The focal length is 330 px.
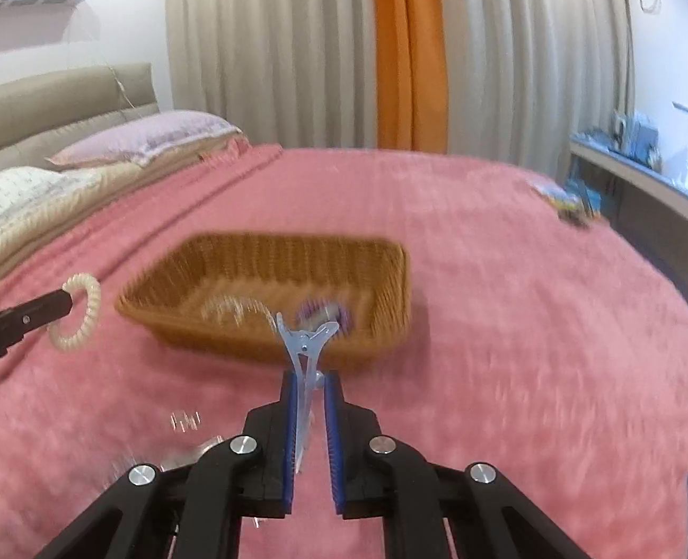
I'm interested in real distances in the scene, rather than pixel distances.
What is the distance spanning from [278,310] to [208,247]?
15.1 cm

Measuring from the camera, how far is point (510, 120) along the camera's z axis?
5.398ft

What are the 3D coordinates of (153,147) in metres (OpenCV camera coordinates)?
(-0.566, -0.420, 0.819)

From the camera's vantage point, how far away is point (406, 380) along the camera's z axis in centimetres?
27.7

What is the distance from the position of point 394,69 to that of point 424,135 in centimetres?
44.1

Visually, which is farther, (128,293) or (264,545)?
(128,293)

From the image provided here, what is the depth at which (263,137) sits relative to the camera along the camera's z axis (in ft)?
6.338

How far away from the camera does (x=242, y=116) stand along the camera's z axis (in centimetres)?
188.1

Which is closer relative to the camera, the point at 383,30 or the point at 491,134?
the point at 383,30

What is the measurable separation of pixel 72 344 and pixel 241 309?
201 mm

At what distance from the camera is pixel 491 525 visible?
4.9 cm

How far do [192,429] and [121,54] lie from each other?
6.846 ft

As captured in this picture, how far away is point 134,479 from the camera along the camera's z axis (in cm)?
5.4

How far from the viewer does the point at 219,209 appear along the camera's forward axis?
684mm

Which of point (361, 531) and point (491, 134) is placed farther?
point (491, 134)

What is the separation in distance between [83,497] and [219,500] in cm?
23.2

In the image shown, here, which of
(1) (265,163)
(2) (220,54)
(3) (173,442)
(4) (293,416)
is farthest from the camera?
(2) (220,54)

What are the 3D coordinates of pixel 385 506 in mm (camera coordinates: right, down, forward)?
(11, 54, 65)

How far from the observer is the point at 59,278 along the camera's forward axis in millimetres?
414

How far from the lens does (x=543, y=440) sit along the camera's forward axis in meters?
0.211

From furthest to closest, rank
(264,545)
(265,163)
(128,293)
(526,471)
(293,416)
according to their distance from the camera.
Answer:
1. (265,163)
2. (128,293)
3. (526,471)
4. (264,545)
5. (293,416)

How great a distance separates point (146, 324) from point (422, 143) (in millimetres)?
1905

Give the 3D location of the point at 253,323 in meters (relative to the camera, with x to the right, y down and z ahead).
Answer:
(-0.092, 0.044, 0.320)
